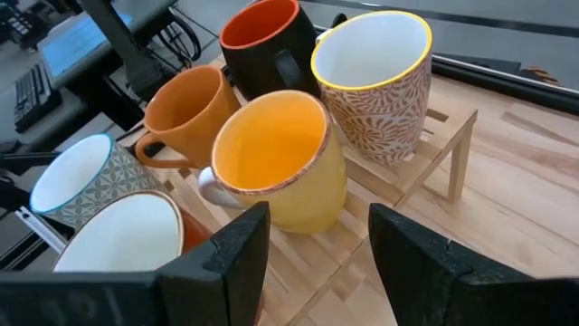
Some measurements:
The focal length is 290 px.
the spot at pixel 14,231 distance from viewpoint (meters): 0.641
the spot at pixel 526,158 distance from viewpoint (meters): 0.396
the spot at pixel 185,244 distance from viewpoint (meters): 0.157
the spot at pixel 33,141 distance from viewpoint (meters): 0.855
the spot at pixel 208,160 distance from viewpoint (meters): 0.301
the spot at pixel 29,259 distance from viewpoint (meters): 0.624
